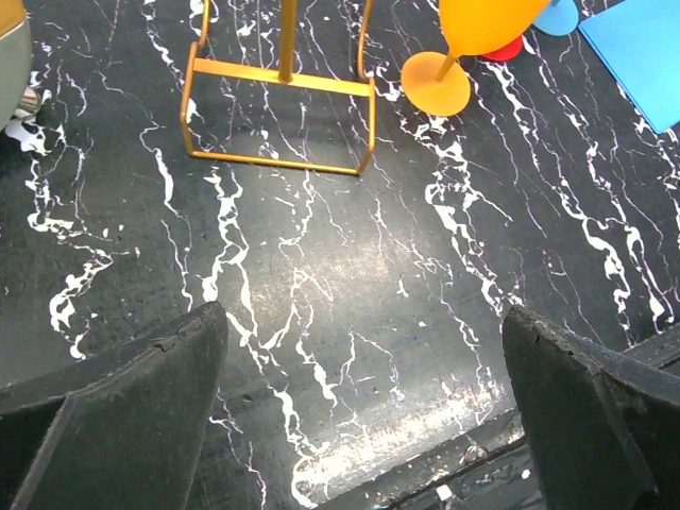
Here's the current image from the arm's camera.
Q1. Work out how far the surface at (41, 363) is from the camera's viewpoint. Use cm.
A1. 34.2 centimetres.

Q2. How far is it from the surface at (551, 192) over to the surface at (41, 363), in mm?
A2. 467 millimetres.

